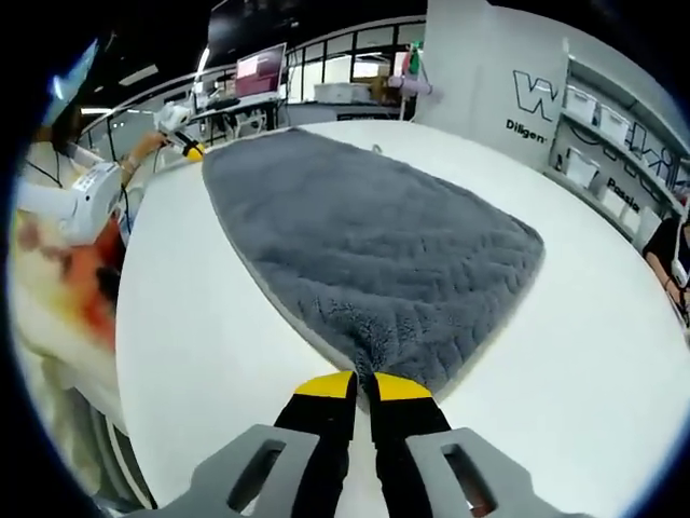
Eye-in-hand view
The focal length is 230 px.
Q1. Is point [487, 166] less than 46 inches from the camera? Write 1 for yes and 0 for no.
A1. 1

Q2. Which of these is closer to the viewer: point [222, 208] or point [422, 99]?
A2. Point [222, 208].

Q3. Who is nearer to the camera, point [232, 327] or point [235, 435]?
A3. Point [235, 435].

